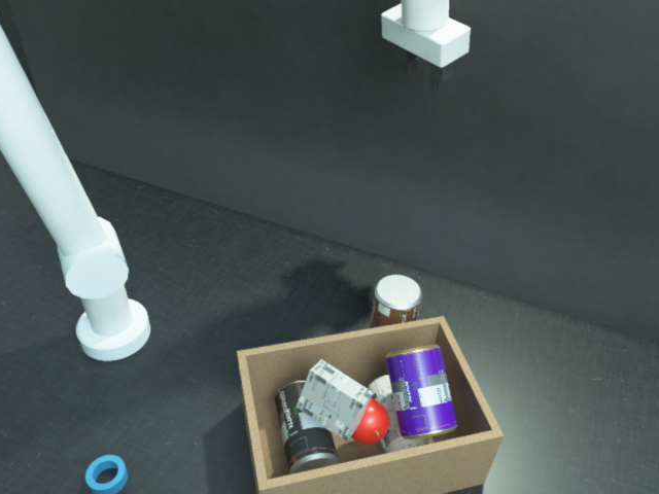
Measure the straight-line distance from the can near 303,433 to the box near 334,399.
about 0.08 meters

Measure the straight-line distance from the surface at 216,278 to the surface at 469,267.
about 0.55 meters

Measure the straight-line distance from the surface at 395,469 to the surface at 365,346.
about 0.19 meters

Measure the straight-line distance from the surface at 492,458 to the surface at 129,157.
about 1.16 meters

